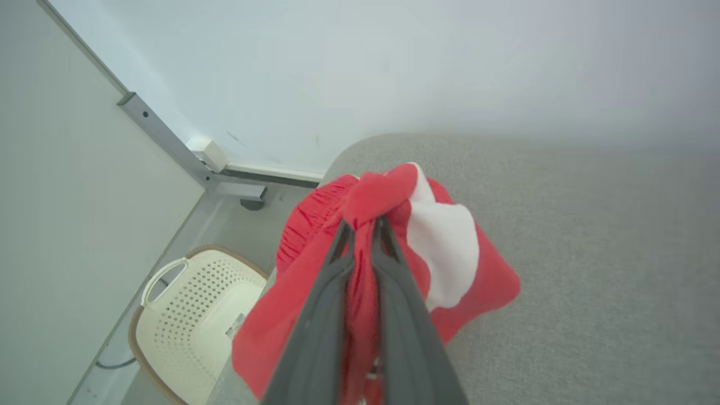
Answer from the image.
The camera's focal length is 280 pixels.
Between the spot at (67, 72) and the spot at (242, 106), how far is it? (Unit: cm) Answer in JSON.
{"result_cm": 33.0}
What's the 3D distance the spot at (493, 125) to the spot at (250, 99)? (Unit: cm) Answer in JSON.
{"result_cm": 47.4}
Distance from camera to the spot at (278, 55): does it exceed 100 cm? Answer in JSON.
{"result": false}
